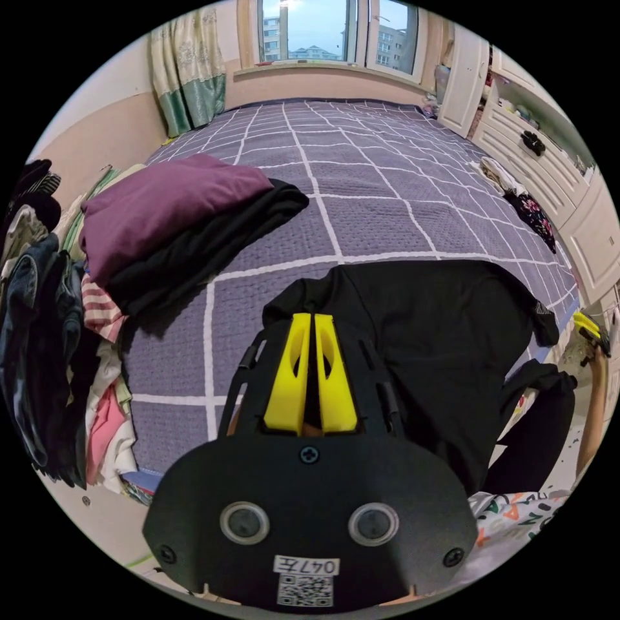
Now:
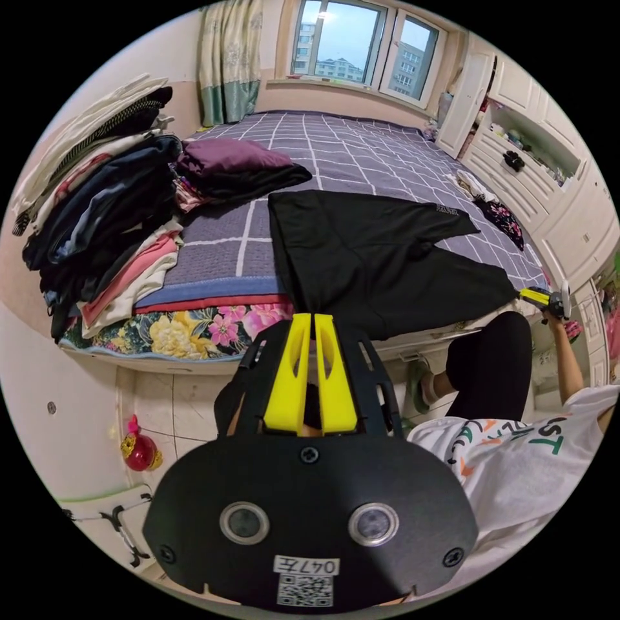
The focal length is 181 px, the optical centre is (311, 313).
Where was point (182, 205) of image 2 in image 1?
[103, 330]
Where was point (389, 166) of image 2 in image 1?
[409, 159]
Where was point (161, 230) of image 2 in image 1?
[93, 399]
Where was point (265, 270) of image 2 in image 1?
hidden
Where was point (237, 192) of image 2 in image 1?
[176, 284]
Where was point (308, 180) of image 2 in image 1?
[303, 209]
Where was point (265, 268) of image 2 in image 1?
hidden
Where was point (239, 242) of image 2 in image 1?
[204, 409]
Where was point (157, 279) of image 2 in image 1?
[127, 464]
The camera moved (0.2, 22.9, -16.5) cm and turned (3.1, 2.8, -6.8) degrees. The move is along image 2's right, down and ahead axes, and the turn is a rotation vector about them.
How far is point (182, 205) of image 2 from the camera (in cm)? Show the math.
Same point in image 1: (103, 330)
Lens distortion: too large to triangulate
Depth by eye ≈ 28.8 cm
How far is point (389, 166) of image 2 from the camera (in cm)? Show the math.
Same point in image 1: (409, 159)
Lens distortion: too large to triangulate
Depth by eye ≈ 62.2 cm
